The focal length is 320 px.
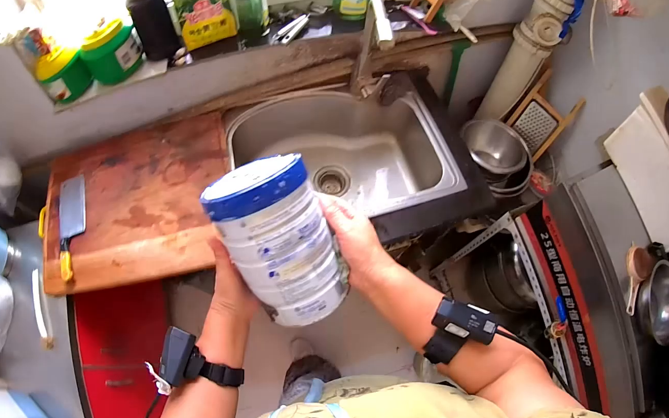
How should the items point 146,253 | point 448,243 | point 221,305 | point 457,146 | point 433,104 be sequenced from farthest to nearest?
point 448,243
point 433,104
point 457,146
point 146,253
point 221,305

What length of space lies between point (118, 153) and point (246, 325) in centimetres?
60.8

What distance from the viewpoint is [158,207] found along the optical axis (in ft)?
2.090

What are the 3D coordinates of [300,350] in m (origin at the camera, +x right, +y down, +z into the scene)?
(-0.144, 0.617, 1.269)

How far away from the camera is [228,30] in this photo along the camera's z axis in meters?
0.634

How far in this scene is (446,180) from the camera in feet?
2.532

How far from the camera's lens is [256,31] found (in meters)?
0.656

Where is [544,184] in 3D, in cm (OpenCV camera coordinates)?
(74.0, -7.2, 93.7)

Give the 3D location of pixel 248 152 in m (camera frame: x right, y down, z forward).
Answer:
(-0.246, -0.160, 0.869)

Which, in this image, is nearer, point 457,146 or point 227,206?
point 227,206

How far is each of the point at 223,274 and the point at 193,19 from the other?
1.873 feet

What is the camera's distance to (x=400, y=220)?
2.399 feet

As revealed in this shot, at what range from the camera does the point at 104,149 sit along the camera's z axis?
0.682m

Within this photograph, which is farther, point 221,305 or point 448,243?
point 448,243

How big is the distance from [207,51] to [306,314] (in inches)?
26.73

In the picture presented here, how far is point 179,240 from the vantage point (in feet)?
2.024

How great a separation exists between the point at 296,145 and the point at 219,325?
658mm

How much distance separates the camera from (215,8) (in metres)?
0.568

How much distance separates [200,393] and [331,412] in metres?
0.156

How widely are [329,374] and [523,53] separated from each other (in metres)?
1.300

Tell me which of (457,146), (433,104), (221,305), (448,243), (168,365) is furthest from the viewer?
(448,243)

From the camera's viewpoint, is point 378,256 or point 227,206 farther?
point 378,256

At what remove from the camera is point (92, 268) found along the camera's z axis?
1.802 ft
